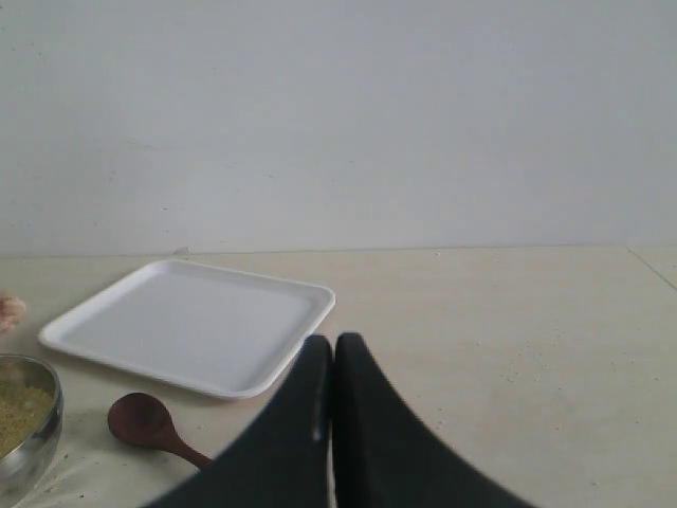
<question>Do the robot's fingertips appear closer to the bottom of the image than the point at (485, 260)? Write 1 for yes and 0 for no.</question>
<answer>1</answer>
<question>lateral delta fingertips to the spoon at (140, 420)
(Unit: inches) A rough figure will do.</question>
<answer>left 6 inches</answer>
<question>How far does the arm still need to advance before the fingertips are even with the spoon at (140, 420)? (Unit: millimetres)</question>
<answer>roughly 230 millimetres</answer>
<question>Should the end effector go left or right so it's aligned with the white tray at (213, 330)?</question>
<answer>left</answer>
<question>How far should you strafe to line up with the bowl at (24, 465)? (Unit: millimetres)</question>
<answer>left 192 millimetres</answer>
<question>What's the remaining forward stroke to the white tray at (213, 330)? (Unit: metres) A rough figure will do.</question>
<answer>roughly 0.37 metres</answer>
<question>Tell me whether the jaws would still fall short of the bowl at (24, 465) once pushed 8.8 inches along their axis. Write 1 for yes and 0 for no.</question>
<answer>0</answer>
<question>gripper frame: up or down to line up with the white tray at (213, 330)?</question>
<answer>down</answer>
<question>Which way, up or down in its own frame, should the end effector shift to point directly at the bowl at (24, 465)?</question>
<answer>down</answer>
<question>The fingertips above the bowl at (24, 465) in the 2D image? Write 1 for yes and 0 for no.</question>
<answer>1</answer>
